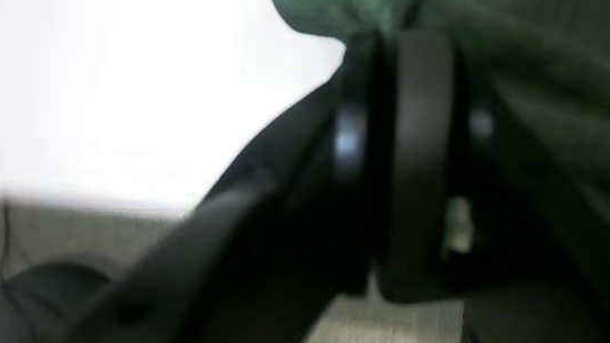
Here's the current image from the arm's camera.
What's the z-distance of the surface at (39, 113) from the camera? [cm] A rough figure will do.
~16 centimeters
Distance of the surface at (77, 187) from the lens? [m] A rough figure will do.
~0.16 meters
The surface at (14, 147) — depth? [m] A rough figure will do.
~0.16 meters
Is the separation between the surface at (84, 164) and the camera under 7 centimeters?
no
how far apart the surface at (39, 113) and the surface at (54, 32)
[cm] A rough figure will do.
~2 centimeters
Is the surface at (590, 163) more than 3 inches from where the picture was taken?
yes
